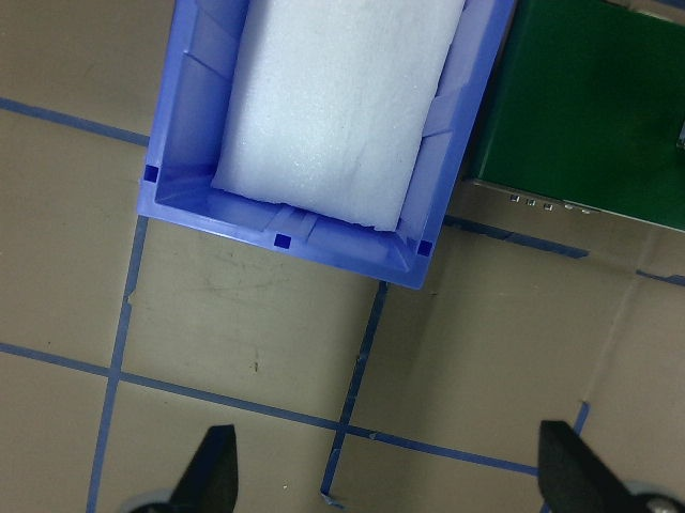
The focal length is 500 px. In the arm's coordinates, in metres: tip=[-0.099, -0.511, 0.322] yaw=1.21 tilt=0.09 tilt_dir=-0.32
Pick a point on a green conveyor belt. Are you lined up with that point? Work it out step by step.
Green conveyor belt: pixel (599, 108)
Where the gripper would land: (357, 251)
Offset right in the picture: about 0.186 m
Offset up in the picture: about 0.125 m
Picture right, in the arm's axes = (cos(yaw), sin(yaw)) = (cos(1.21), sin(1.21)) = (0.353, 0.936)
Picture up, in the arm's axes = (-sin(yaw), cos(yaw)) = (-0.936, 0.353)
Move = offset right * picture right + offset up * picture up = 0.186 * (0.353, 0.936) + 0.125 * (-0.936, 0.353) = (-0.051, 0.218) m
Goal = tip + move = (-0.099, -0.511) + (-0.051, 0.218) = (-0.150, -0.293) m
Distance to move = sqrt((-0.051)^2 + 0.218^2) = 0.224 m
Lined up (within 0.02 m)? 0.224 >= 0.02, so no
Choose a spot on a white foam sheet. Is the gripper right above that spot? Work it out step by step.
White foam sheet: pixel (332, 96)
Where the gripper would land: (357, 251)
Offset right in the picture: about -0.022 m
Offset up in the picture: about 0.139 m
Picture right, in the arm's axes = (cos(yaw), sin(yaw)) = (cos(1.21), sin(1.21)) = (0.353, 0.936)
Picture up, in the arm's axes = (-sin(yaw), cos(yaw)) = (-0.936, 0.353)
Move = offset right * picture right + offset up * picture up = -0.022 * (0.353, 0.936) + 0.139 * (-0.936, 0.353) = (-0.138, 0.028) m
Goal = tip + move = (-0.099, -0.511) + (-0.138, 0.028) = (-0.237, -0.483) m
Distance to move = sqrt((-0.138)^2 + 0.028^2) = 0.141 m
Lined up (within 0.02 m)? 0.141 >= 0.02, so no
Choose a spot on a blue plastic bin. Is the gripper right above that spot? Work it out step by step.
Blue plastic bin: pixel (280, 237)
Where the gripper would land: (357, 251)
Offset right in the picture: about -0.055 m
Offset up in the picture: about 0.036 m
Picture right, in the arm's axes = (cos(yaw), sin(yaw)) = (cos(1.21), sin(1.21)) = (0.353, 0.936)
Picture up, in the arm's axes = (-sin(yaw), cos(yaw)) = (-0.936, 0.353)
Move = offset right * picture right + offset up * picture up = -0.055 * (0.353, 0.936) + 0.036 * (-0.936, 0.353) = (-0.053, -0.039) m
Goal = tip + move = (-0.099, -0.511) + (-0.053, -0.039) = (-0.152, -0.550) m
Distance to move = sqrt((-0.053)^2 + (-0.039)^2) = 0.066 m
Lined up (within 0.02 m)? 0.066 >= 0.02, so no
